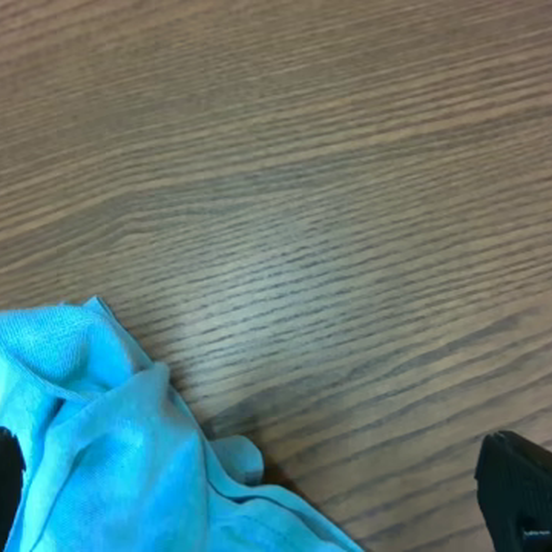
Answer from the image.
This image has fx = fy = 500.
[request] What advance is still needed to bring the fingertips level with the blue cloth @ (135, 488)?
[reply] Approximately 4.8 cm
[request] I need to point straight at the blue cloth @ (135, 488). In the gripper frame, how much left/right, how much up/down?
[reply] Left 3.8 cm and down 6.2 cm
